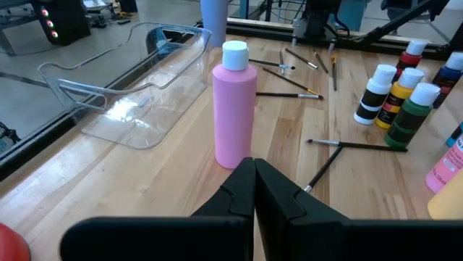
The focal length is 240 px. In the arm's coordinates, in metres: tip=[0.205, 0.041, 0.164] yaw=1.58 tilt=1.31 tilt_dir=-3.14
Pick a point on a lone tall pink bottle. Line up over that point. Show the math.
Lone tall pink bottle: pixel (234, 107)
Spot straight below the gripper: below the picture
Gap right in the picture ≈ -0.009 m
Gap up in the picture ≈ 0.151 m
Picture right, in the arm's axes = (cos(yaw), sin(yaw)) = (cos(1.58), sin(1.58)) = (-0.009, 1.000)
Picture up, in the arm's axes = (-sin(yaw), cos(yaw)) = (-1.000, -0.009)
Move = gap right × picture right + gap up × picture up = -0.009 × (-0.009, 1.000) + 0.151 × (-1.000, -0.009) = (-0.151, -0.010) m
New position = tip + move = (0.205, 0.041) + (-0.151, -0.010) = (0.054, 0.031) m
Length of the move = √((-0.151)² + (-0.010)²) = 0.151 m
Lined up before moving (within 0.02 m)? 0.151 ≥ 0.02, so no
